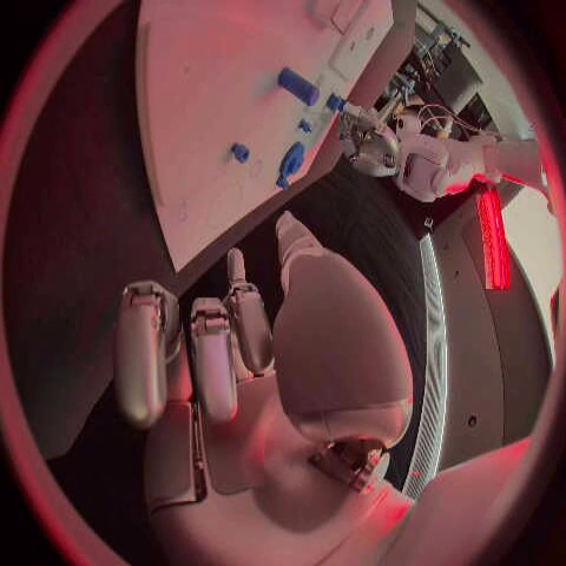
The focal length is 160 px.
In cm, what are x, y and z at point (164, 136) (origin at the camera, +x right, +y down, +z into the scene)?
(-7.0, -7.1, 6.6)

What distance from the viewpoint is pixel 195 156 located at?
10.0 cm

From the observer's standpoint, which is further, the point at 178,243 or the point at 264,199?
the point at 264,199

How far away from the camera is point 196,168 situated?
110 millimetres

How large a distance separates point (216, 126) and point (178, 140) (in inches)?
1.34

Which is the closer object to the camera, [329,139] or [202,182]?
[202,182]

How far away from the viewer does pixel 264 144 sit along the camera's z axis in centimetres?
17.1

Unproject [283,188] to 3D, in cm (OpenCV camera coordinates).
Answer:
(1.0, -15.2, 29.6)

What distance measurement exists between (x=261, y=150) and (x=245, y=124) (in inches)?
2.22

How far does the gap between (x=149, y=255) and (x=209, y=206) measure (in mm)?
82

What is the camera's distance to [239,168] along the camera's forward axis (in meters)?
0.165

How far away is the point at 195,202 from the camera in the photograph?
0.140m

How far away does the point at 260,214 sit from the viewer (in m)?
0.356

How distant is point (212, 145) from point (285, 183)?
20.7cm

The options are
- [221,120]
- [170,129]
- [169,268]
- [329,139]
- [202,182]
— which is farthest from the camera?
[329,139]

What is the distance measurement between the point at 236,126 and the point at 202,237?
0.125m

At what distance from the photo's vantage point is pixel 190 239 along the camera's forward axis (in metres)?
0.177

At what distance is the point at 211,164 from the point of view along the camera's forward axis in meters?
0.123

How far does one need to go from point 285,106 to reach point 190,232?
166 mm

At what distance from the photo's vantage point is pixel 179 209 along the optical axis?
0.127 meters

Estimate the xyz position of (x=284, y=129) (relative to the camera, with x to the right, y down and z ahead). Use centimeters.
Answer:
(0.8, -16.8, 17.8)

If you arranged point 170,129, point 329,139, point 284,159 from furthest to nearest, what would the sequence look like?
point 329,139, point 284,159, point 170,129
